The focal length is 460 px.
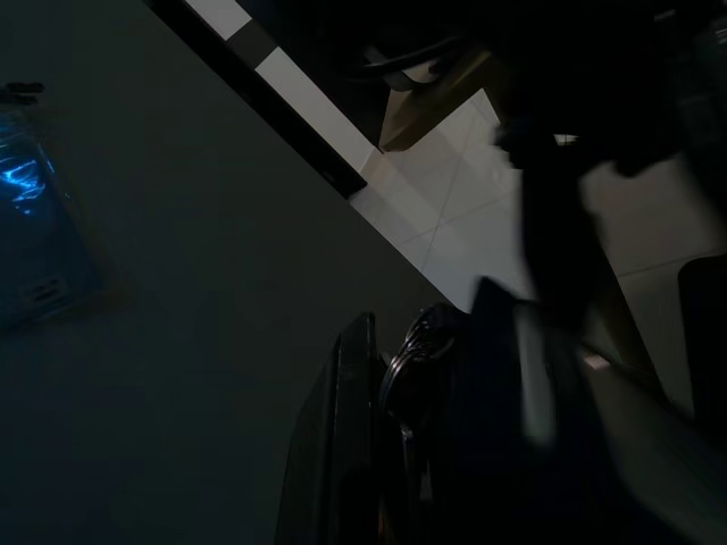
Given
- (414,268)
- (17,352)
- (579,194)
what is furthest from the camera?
(414,268)

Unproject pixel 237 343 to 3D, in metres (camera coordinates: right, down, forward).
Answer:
(-0.084, 0.044, 0.293)

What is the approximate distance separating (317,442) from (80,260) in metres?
0.229

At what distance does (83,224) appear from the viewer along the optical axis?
24.9 centimetres

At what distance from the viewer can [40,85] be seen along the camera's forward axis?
251 millimetres

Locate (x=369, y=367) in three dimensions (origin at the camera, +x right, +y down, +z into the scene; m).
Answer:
(0.000, 0.016, 0.082)

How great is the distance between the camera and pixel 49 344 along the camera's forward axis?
22.6cm

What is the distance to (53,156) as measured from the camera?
24.6 cm

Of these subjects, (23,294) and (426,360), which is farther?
(23,294)

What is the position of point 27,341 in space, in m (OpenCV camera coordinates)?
(-0.168, 0.032, 0.221)

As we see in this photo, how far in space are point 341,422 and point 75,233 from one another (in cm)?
23.6

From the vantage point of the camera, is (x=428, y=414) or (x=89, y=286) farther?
(x=89, y=286)

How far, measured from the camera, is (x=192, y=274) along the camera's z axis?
0.285 metres

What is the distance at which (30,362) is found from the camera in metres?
0.219

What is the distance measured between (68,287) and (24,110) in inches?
3.93

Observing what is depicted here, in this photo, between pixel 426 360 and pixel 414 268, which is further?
pixel 414 268

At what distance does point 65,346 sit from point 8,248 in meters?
0.056

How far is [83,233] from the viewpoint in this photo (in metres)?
0.247

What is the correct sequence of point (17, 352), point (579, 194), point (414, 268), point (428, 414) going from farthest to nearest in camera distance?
point (414, 268) > point (17, 352) > point (579, 194) > point (428, 414)

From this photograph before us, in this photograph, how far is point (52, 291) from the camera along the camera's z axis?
23.2 cm

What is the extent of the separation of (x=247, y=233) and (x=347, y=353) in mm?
252

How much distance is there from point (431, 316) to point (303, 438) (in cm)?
3.8

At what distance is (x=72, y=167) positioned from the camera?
0.251 m
